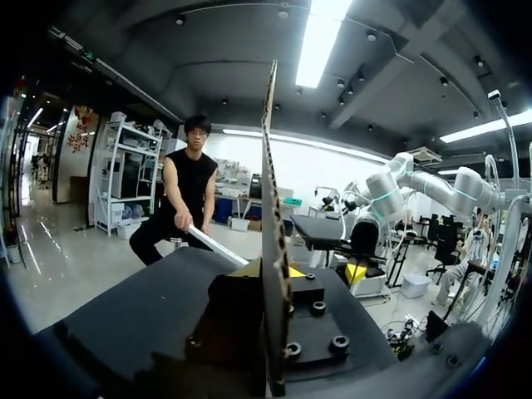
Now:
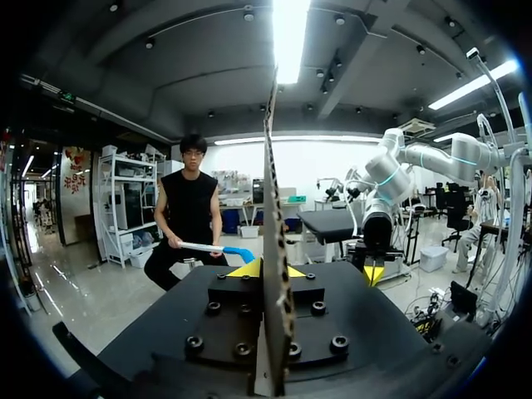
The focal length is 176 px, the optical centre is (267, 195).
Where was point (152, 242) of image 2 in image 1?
[142, 216]
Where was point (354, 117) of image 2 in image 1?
[365, 133]
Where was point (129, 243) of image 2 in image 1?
[119, 212]
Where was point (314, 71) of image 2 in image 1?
[335, 80]
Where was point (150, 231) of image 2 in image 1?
[142, 205]
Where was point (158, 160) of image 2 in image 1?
[164, 135]
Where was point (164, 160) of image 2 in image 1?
[169, 138]
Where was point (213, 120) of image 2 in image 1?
[225, 108]
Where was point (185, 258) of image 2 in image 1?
[172, 237]
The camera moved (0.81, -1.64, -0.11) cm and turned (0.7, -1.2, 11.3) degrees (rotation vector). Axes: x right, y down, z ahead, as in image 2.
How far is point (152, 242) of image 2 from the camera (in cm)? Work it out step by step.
Same point in image 1: (142, 216)
Lens distortion: too large to triangulate
Estimated depth ≈ 273.1 cm
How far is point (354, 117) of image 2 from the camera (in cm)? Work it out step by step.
Same point in image 1: (365, 133)
Lens distortion: too large to triangulate
Estimated depth ≈ 444.2 cm
